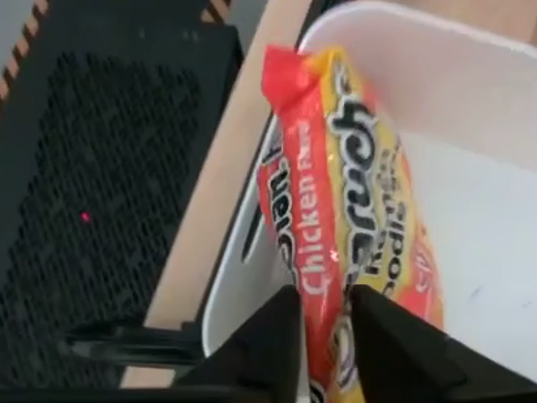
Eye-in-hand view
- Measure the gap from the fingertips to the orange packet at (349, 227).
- That's about 0.023 m.
